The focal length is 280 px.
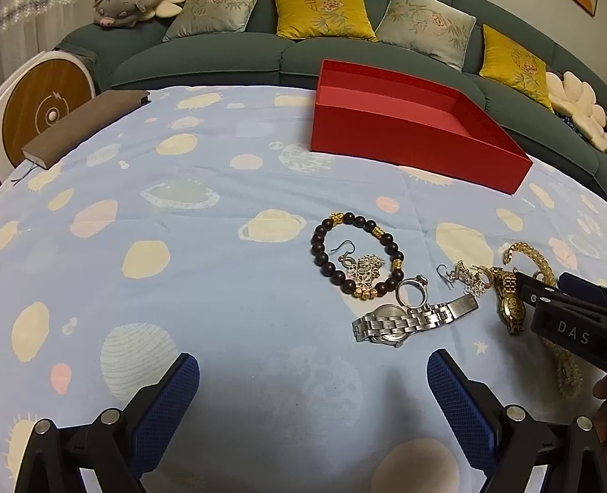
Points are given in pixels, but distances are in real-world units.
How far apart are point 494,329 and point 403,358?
72 mm

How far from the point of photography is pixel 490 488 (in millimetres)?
33

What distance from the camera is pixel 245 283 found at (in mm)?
159

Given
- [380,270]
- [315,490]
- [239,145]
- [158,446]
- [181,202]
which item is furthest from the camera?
[239,145]

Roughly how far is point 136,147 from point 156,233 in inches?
6.23

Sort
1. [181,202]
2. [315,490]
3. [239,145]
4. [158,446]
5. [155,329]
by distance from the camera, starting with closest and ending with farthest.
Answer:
1. [158,446]
2. [315,490]
3. [155,329]
4. [181,202]
5. [239,145]

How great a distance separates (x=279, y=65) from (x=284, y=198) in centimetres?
80.3

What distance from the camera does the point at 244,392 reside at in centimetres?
11.8

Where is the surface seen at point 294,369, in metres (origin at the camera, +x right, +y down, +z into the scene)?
(-0.005, 0.059, 0.128)

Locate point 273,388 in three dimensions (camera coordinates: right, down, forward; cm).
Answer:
(-1.5, 6.6, 12.1)

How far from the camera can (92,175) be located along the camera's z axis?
0.760 ft

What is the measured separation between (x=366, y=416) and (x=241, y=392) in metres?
0.060

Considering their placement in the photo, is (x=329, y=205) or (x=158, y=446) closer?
(x=158, y=446)

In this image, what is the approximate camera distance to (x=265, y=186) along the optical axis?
0.221 meters

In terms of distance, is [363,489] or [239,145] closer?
[363,489]

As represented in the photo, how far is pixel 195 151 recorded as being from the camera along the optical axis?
0.255 m

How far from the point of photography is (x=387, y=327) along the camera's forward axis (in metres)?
0.139

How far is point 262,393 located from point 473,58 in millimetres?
1524

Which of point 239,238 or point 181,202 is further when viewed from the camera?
point 181,202

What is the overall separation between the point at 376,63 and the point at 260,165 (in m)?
0.796

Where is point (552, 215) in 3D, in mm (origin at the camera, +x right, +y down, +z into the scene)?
(307, -50, 252)

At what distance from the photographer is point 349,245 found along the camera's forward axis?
18.5 centimetres

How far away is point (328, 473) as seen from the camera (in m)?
0.094
